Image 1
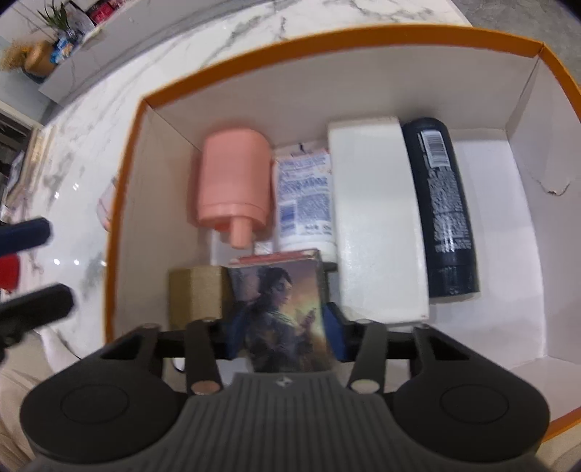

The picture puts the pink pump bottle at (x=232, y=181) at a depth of 187 mm.
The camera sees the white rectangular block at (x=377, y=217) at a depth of 176 mm.
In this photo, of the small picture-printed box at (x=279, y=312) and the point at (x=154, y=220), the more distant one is the point at (x=154, y=220).
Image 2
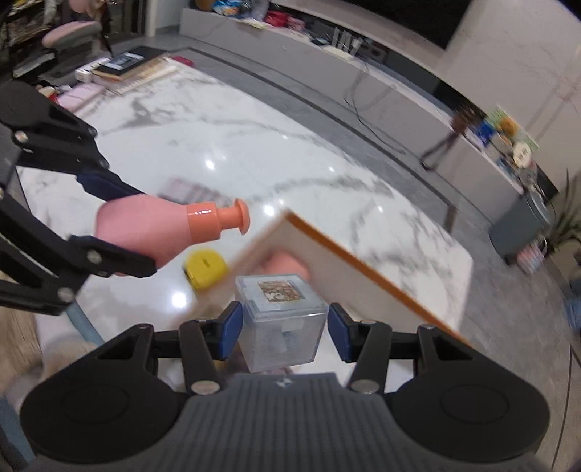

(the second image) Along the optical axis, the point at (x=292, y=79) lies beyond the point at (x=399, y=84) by 262 mm.
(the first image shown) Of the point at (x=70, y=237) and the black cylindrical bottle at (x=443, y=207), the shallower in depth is the black cylindrical bottle at (x=443, y=207).
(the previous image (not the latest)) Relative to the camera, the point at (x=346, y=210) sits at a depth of 183 mm.
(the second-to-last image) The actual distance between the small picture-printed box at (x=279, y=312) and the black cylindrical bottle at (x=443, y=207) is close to 129 mm.
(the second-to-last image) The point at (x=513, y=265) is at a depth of 159 mm.
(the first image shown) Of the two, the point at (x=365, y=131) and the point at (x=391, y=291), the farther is the point at (x=365, y=131).
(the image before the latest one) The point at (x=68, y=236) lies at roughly 335 mm from the camera.
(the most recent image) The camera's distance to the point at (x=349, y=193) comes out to 516 mm.
